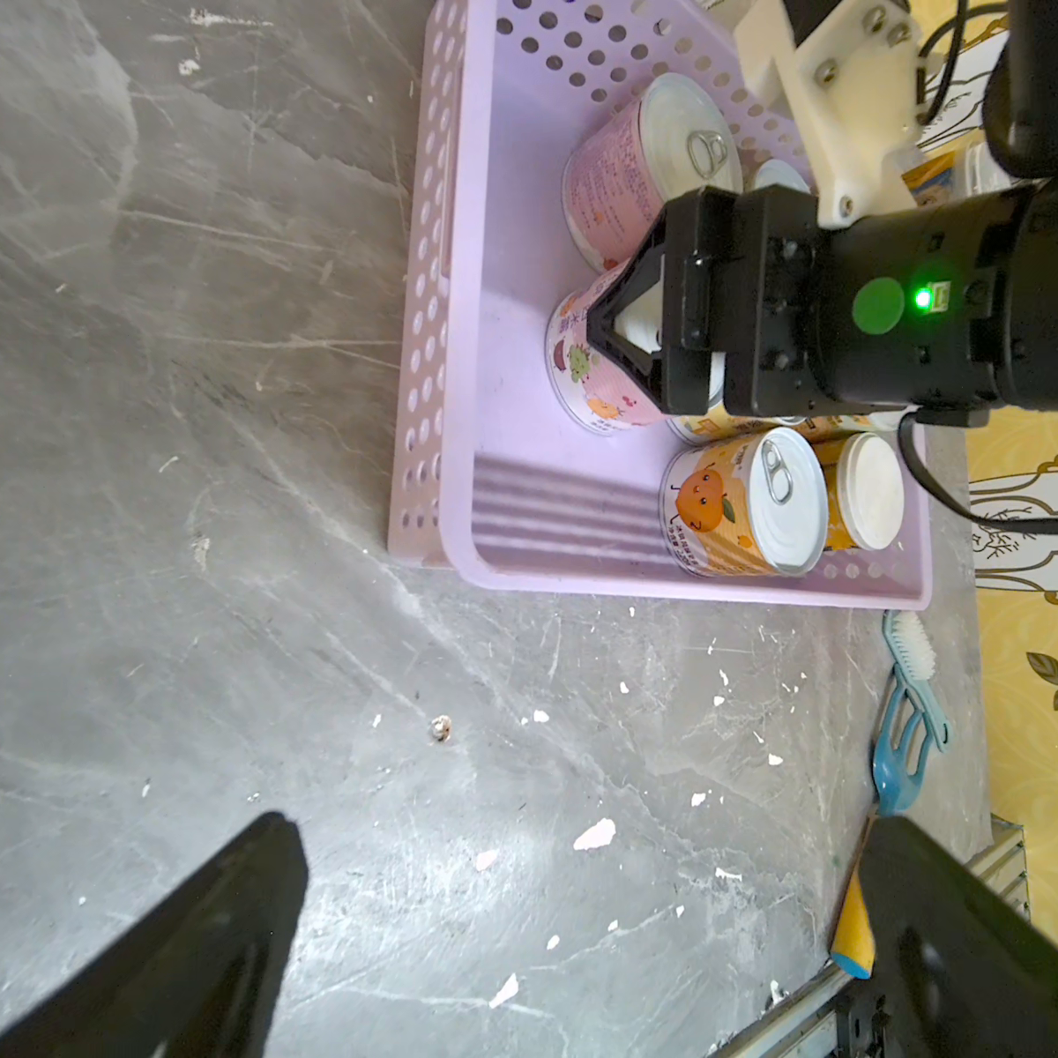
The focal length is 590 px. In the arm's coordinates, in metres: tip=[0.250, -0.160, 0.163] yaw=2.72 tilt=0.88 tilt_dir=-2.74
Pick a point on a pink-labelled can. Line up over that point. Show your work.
Pink-labelled can: at (659, 152)
Spot straight below the gripper: (301, 708)
Error right in the picture ≈ 0.133 m
Error up in the picture ≈ 0.235 m
Picture right, in the arm's axes = (cos(yaw), sin(yaw)) = (cos(2.72), sin(2.72)) = (-0.912, 0.409)
Picture up, in the arm's axes = (-sin(yaw), cos(yaw)) = (-0.409, -0.912)
Move = error right × picture right + error up × picture up = 0.133 × (-0.912, 0.409) + 0.235 × (-0.409, -0.912) = (-0.217, -0.160) m
Goal = tip + move = (0.250, -0.160) + (-0.217, -0.160) = (0.033, -0.320) m
Length of the move = √((-0.217)² + (-0.160)²) = 0.270 m
Lined up before moving (within 0.02 m)? 0.270 ≥ 0.02, so no
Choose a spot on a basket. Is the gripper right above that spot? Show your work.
Basket: at (525, 501)
Spot straight below the gripper: (301, 708)
Error right in the picture ≈ 0.097 m
Error up in the picture ≈ 0.081 m
Picture right, in the arm's axes = (cos(yaw), sin(yaw)) = (cos(2.72), sin(2.72)) = (-0.912, 0.409)
Picture up, in the arm's axes = (-sin(yaw), cos(yaw)) = (-0.409, -0.912)
Move = error right × picture right + error up × picture up = 0.097 × (-0.912, 0.409) + 0.081 × (-0.409, -0.912) = (-0.122, -0.034) m
Goal = tip + move = (0.250, -0.160) + (-0.122, -0.034) = (0.128, -0.194) m
Length of the move = √((-0.122)² + (-0.034)²) = 0.127 m
Lined up (within 0.02 m)? 0.127 ≥ 0.02, so no
